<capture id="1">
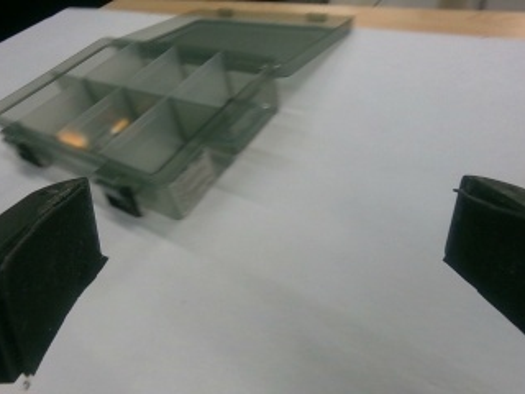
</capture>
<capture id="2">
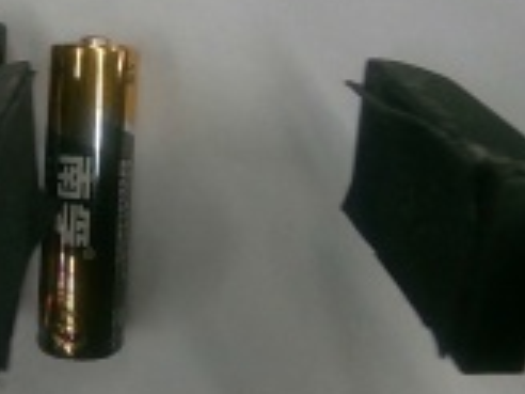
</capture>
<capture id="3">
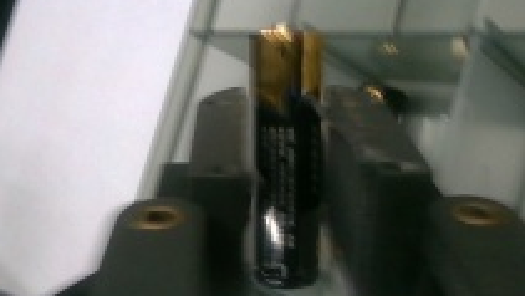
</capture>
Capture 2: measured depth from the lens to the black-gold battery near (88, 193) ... 10.3 centimeters
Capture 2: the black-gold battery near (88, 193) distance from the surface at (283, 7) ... 4.5 centimeters
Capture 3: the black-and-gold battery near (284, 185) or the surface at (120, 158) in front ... The black-and-gold battery near (284, 185)
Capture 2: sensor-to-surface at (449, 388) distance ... 13.2 centimeters
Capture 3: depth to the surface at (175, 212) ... 7.3 centimeters
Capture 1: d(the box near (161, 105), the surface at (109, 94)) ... 6.9 centimeters
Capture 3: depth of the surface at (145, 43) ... 27.3 centimeters
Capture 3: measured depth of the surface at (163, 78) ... 25.4 centimeters
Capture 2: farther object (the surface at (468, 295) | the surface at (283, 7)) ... The surface at (283, 7)
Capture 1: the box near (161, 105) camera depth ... 23.3 centimeters
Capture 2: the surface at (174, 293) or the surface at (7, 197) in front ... The surface at (7, 197)
